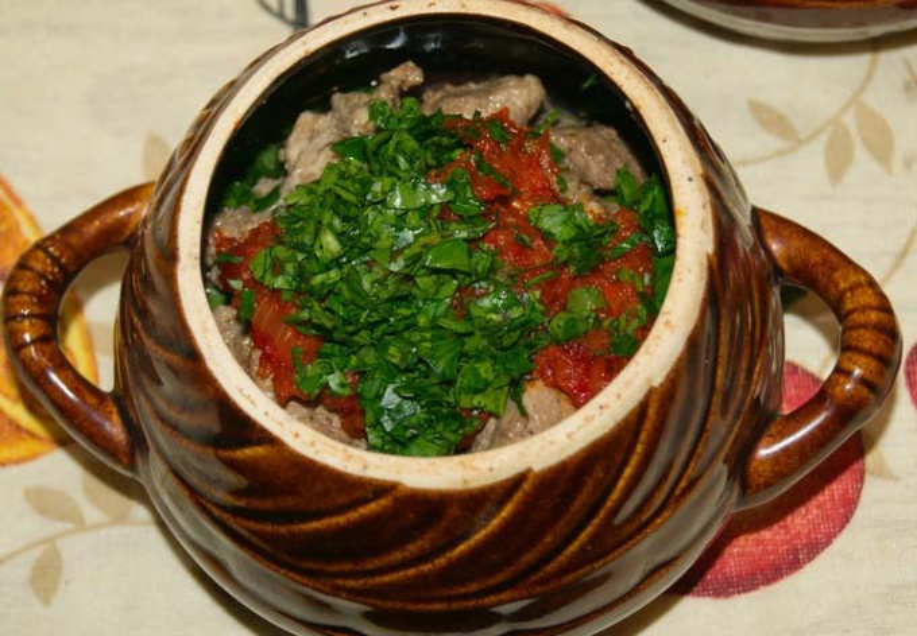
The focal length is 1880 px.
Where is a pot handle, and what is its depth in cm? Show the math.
Pixel: (850, 367)
Endpoints: (790, 485), (839, 251)
Apparent span = √((839 - 790)² + (485 - 251)²) = 239 px
Physical span ≈ 4.7 cm
Depth = focal length × physical span / apparent span = 1880 × 4.7 / 239 = 37.0 cm
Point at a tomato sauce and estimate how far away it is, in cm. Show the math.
Pixel: (518, 248)
Endpoints: (235, 305), (643, 244)
Apparent span = √((643 - 235)² + (305 - 244)²) = 413 px
Physical span ≈ 8.3 cm
Depth = focal length × physical span / apparent span = 1880 × 8.3 / 413 = 37.8 cm
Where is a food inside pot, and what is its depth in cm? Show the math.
Pixel: (440, 264)
Endpoints: (209, 289), (670, 236)
Apparent span = √((670 - 209)² + (289 - 236)²) = 464 px
Physical span ≈ 9.3 cm
Depth = focal length × physical span / apparent span = 1880 × 9.3 / 464 = 37.7 cm
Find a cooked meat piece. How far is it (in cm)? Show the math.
Pixel: (340, 124)
Endpoints: (282, 189), (416, 65)
Apparent span = √((416 - 282)² + (189 - 65)²) = 183 px
Physical span ≈ 3.9 cm
Depth = focal length × physical span / apparent span = 1880 × 3.9 / 183 = 40.1 cm
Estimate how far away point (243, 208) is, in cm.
40.7
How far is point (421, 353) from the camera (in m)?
0.367
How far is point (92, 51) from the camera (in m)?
0.486
